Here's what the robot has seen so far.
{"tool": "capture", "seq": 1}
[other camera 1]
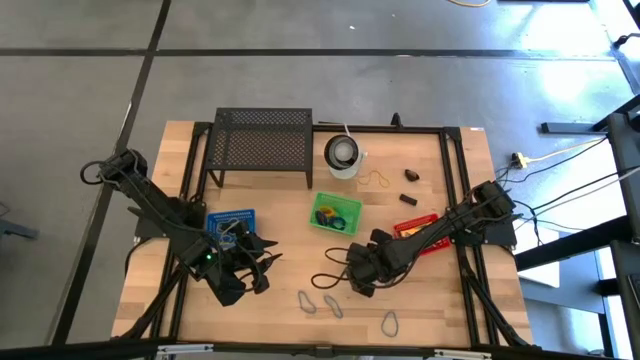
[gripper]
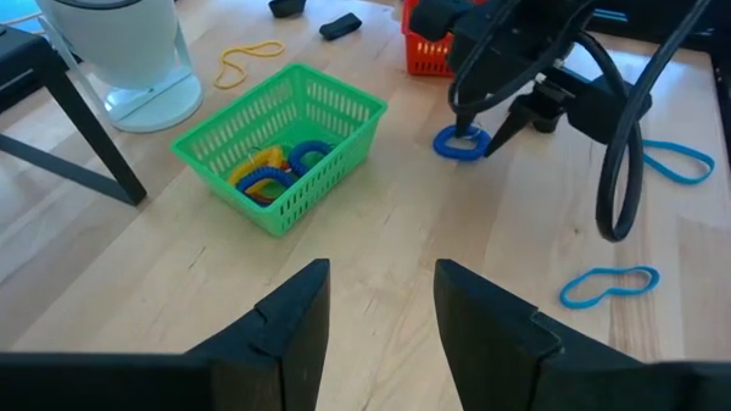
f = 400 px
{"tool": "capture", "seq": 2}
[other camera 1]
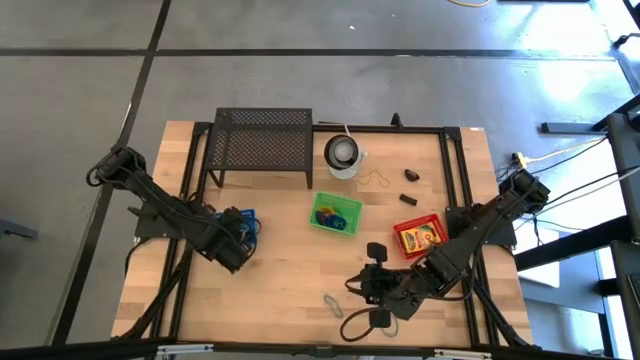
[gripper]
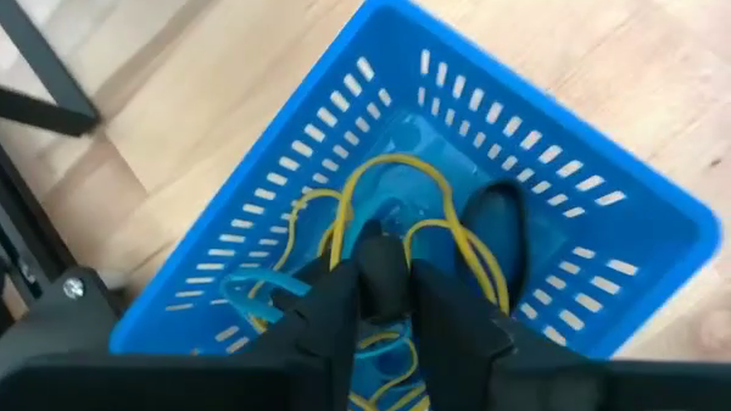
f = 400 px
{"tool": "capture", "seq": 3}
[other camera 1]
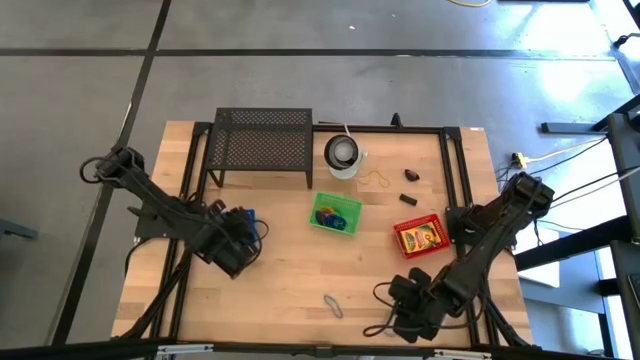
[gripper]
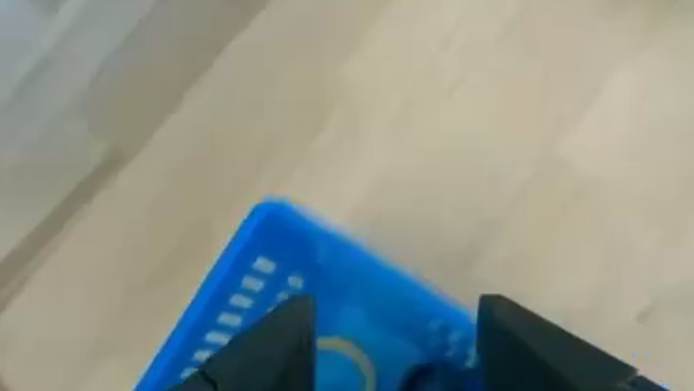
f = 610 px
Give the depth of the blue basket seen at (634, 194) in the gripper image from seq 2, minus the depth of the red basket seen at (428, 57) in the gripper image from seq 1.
-340 mm
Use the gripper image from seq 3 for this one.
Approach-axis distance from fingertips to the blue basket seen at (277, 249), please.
87 mm
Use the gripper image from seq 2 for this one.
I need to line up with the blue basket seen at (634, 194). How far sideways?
66 mm to the right
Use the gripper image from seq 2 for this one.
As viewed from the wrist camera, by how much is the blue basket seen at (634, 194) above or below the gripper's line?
24 mm up
